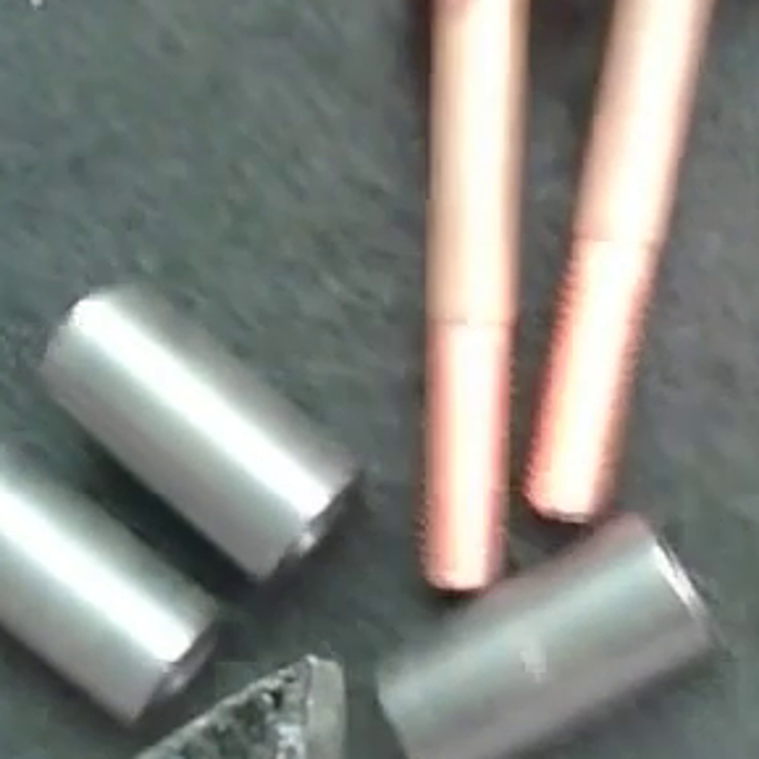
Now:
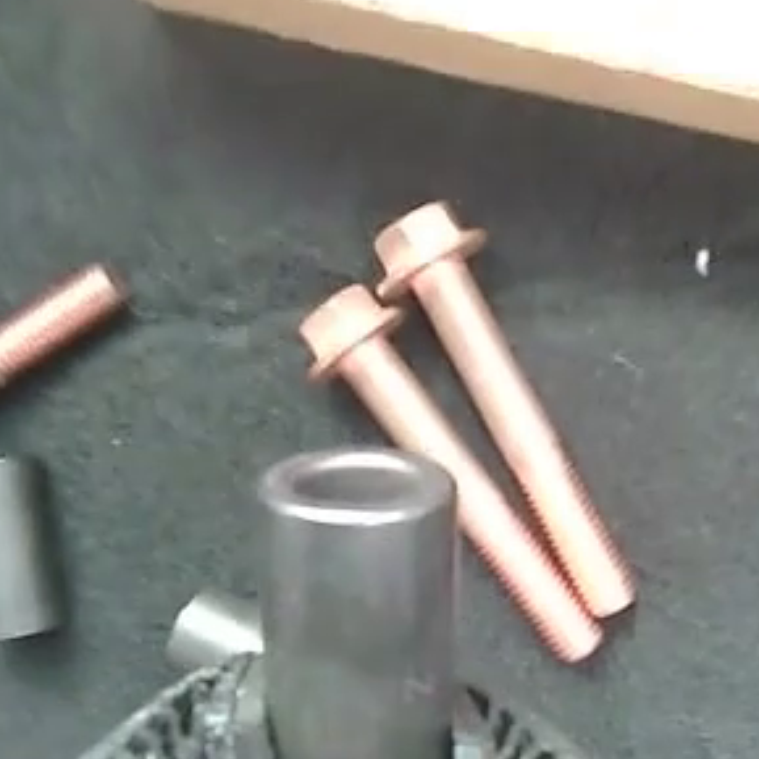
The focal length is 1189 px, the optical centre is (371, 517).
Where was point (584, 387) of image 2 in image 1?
out of view
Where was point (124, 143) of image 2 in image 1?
out of view
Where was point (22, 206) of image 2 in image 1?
out of view
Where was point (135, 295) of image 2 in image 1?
out of view
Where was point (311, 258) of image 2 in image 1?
out of view
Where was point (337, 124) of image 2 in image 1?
out of view
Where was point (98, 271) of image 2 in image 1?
out of view
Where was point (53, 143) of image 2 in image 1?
out of view
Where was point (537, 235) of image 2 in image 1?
out of view
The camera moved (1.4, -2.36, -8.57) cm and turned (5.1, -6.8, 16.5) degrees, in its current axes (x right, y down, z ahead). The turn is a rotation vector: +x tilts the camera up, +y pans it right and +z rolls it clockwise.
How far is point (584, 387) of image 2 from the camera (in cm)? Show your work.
In image 1: out of view, so can't triangulate
Depth by eye ≈ 21.3 cm
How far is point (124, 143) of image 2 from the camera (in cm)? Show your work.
In image 1: out of view, so can't triangulate
Depth by eye ≈ 23.2 cm
